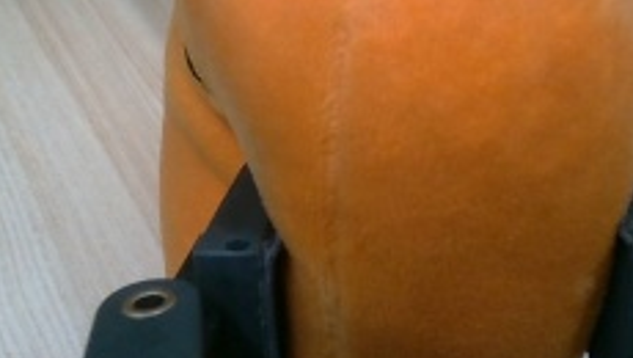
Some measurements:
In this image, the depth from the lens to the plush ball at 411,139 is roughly 6.5 cm.
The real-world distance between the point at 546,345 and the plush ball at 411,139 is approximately 3.5 cm.
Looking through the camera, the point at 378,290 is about 7.2 cm away.
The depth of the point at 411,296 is 7.2 cm.
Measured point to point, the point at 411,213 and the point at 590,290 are 2.9 cm apart.
